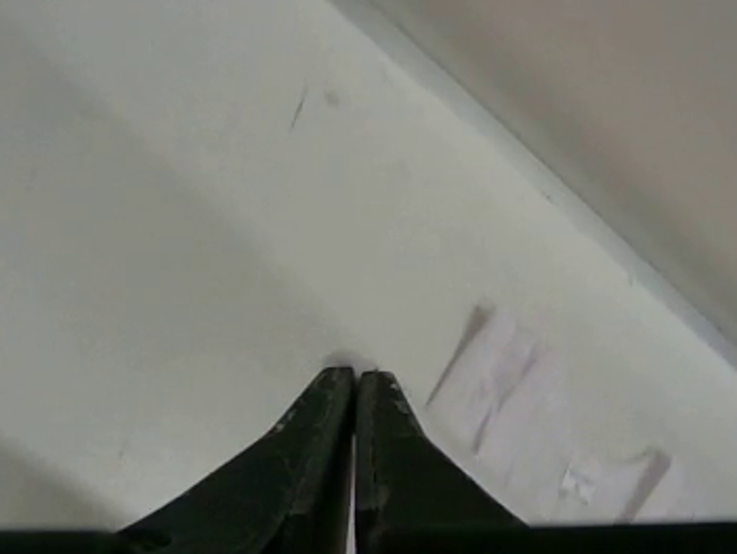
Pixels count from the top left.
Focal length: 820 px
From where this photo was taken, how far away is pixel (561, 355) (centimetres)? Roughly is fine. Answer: Around 44 centimetres.
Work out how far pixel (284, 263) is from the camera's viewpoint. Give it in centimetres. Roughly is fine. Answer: Around 36 centimetres.
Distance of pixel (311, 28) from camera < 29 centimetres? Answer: No.
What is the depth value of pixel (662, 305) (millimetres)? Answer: Around 497 millimetres.
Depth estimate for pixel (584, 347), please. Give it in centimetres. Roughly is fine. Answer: Around 45 centimetres.
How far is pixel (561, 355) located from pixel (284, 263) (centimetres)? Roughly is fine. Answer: Around 17 centimetres.
